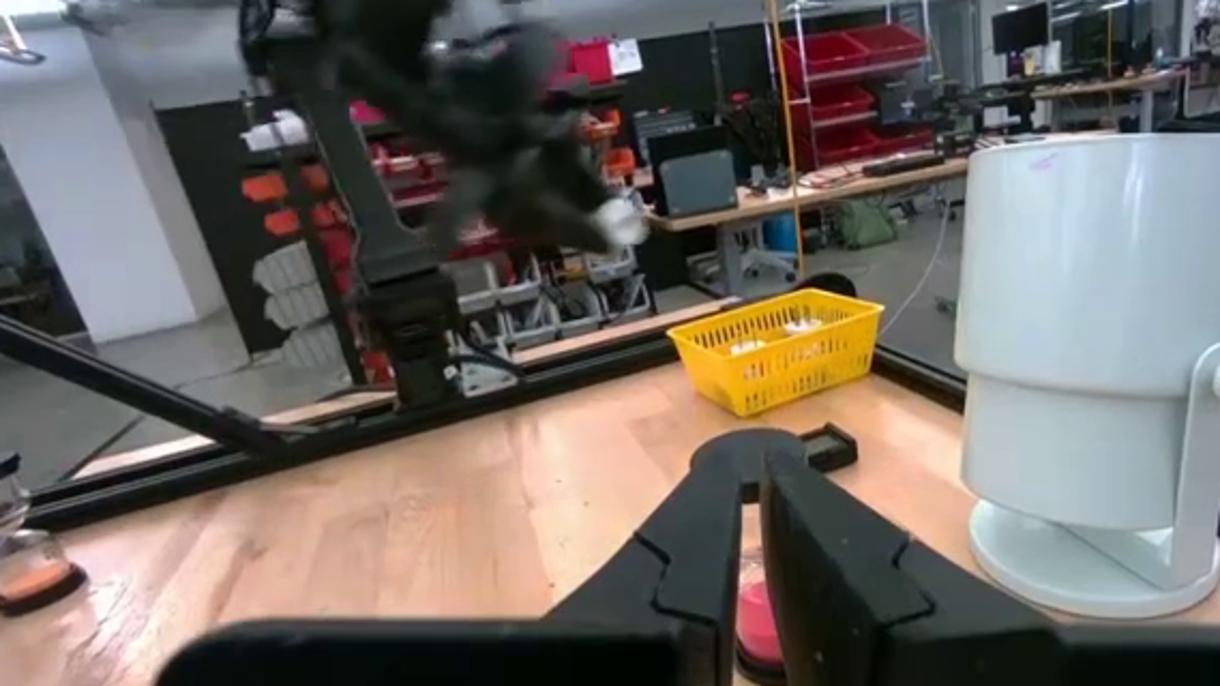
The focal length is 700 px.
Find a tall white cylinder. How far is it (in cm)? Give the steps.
Location: (1107, 245)
Endpoints: (1089, 526), (1121, 135)
Size in pixels = sqrt((1121 - 1089)^2 + (526 - 135)^2) = 392 px
Actual size ≈ 15.0 cm
Distance from the camera = focal length * actual size / size in pixels = 700 * 15.0 / 392 = 26.8 cm
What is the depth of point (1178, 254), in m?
0.246
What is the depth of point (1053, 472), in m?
0.281
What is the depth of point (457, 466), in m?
0.566
